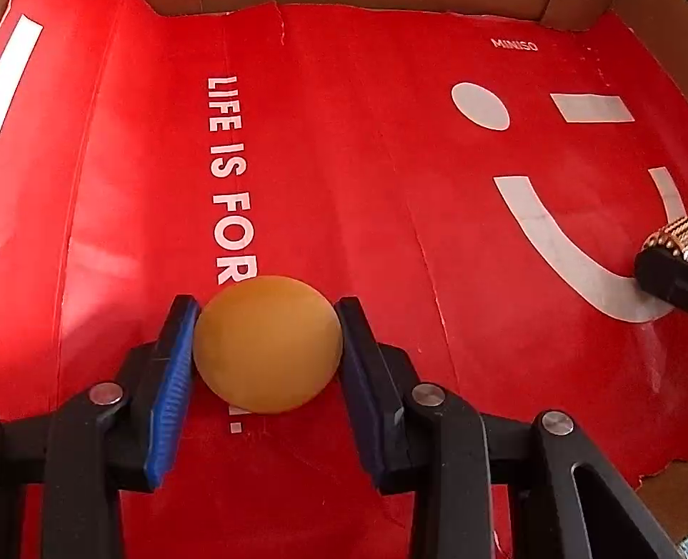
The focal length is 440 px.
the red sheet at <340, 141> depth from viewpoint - 0.164 m
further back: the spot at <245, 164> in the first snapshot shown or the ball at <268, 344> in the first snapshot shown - the spot at <245, 164> in the first snapshot shown
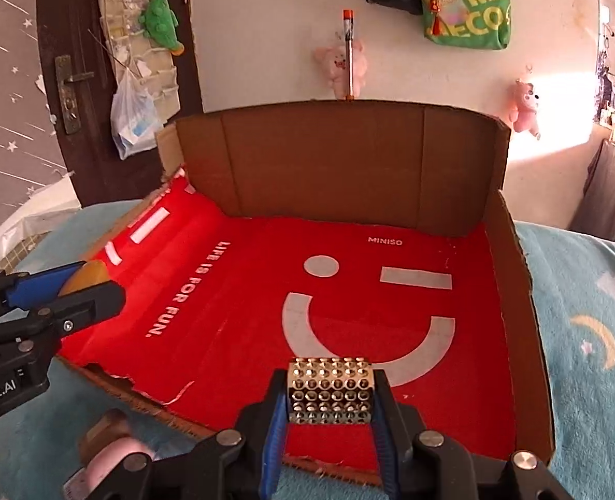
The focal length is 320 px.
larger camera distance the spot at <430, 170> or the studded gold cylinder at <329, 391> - the spot at <430, 170>
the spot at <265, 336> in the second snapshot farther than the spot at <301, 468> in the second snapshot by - 0.116 m
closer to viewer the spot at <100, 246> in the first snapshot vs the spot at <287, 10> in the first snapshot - the spot at <100, 246> in the first snapshot
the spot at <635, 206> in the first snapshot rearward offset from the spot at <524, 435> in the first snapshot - 0.110 m
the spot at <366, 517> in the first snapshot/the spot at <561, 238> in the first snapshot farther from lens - the spot at <561, 238> in the first snapshot
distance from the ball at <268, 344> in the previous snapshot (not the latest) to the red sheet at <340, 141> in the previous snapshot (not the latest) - 0.091 m
